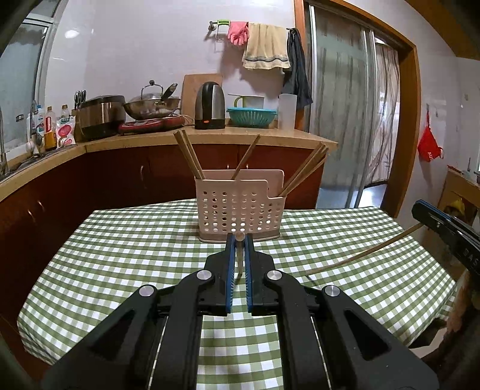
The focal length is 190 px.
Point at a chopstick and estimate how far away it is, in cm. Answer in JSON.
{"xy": [187, 140], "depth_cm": 28.3}
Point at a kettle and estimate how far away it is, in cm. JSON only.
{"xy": [210, 99], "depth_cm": 72.7}
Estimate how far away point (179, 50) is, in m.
0.92
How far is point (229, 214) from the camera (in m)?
0.36
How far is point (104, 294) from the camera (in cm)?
22.1
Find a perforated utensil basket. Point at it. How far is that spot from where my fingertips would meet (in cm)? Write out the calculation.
Where the fingertips would meet: at (239, 242), depth ≈ 13.1 cm
Perforated utensil basket: at (239, 205), depth ≈ 35.6 cm
Ahead = object depth - fingertip depth = 35.6 - 13.1 = 22.5 cm
Right of the fingertips ≈ -0.1 cm
Down from the fingertips ≈ -1.3 cm
Total distance = sqrt(ahead^2 + right^2 + down^2) = sqrt(22.5^2 + (-0.1)^2 + (-1.3)^2) = 22.5 cm
